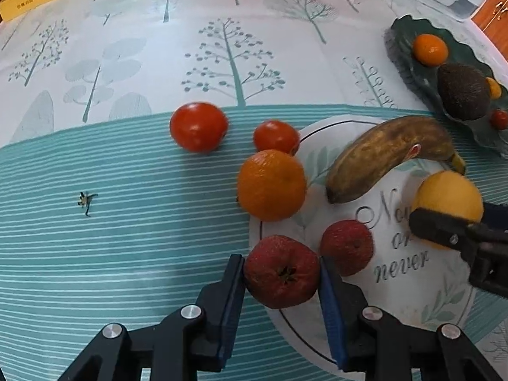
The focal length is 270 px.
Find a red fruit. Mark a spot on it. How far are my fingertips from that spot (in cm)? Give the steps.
Where the fingertips would meet: pixel (276, 265), depth ≈ 13.1 cm
Red fruit: pixel (282, 270), depth ≈ 10.4 cm
Forward = object depth - fingertip depth = 10.4 - 13.1 = -2.7 cm
Right of the fingertips ≈ 0.2 cm
Down from the fingertips ≈ -0.5 cm
Distance = √(forward² + right² + down²) = √((-2.7)² + 0.2² + (-0.5)²) = 2.8 cm
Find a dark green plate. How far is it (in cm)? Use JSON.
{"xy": [419, 77], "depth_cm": 22.4}
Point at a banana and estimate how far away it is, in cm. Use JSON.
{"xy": [399, 140], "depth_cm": 16.9}
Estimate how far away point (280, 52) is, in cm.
22.5
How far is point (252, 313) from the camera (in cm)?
14.1
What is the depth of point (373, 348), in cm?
6.6
